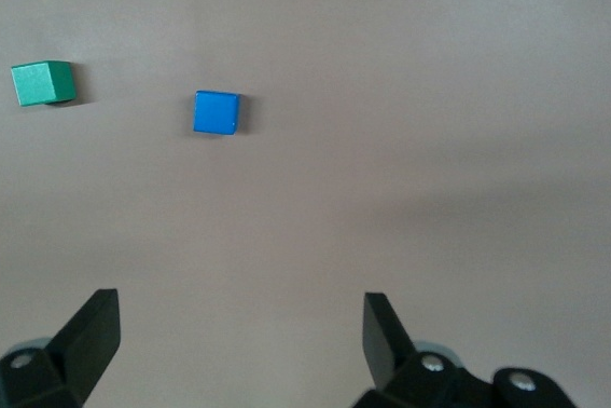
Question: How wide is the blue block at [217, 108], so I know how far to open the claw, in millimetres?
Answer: approx. 54 mm

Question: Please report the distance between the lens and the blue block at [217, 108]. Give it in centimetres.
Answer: approx. 51.0 cm

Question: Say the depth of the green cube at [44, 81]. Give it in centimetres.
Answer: approx. 50.3 cm

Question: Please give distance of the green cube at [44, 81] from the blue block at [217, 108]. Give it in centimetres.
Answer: approx. 21.1 cm

